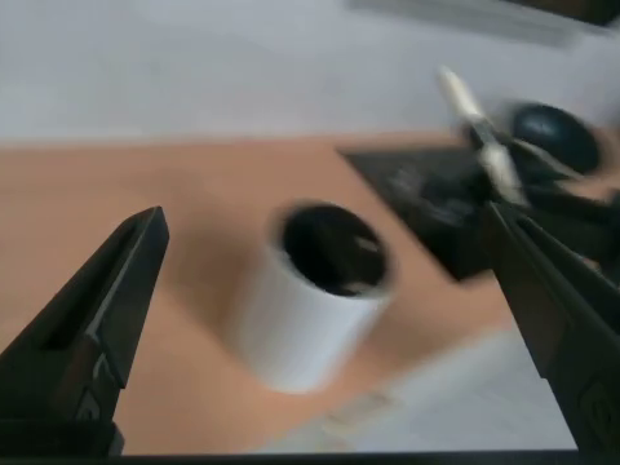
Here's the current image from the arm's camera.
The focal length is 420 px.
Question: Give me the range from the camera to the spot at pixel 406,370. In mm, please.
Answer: 635

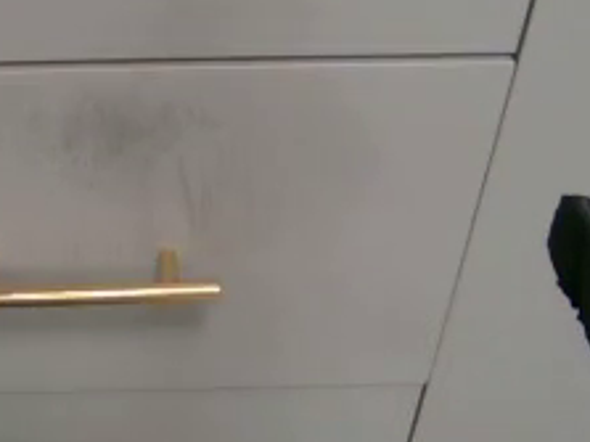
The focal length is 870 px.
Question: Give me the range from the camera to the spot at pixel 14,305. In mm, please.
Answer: 419

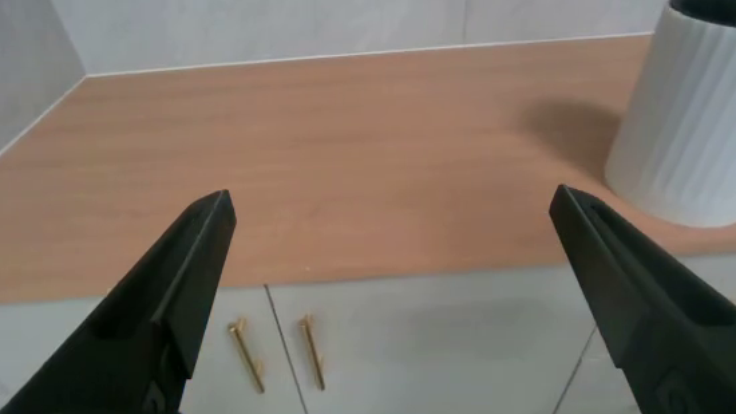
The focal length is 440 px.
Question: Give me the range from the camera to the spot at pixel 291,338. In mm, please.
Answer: 536

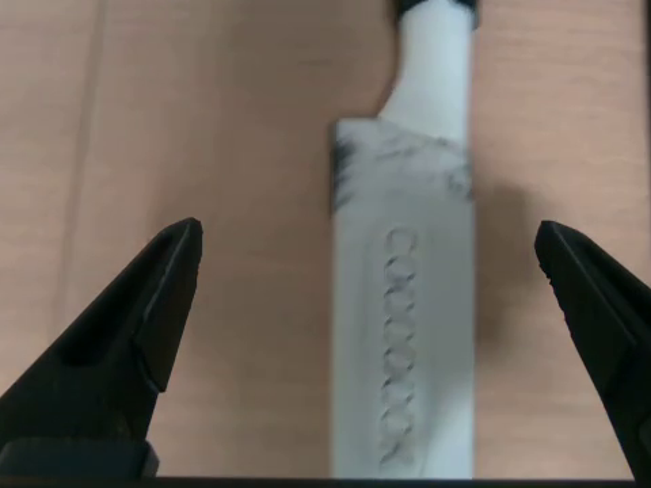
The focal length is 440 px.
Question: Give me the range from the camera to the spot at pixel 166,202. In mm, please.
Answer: 166

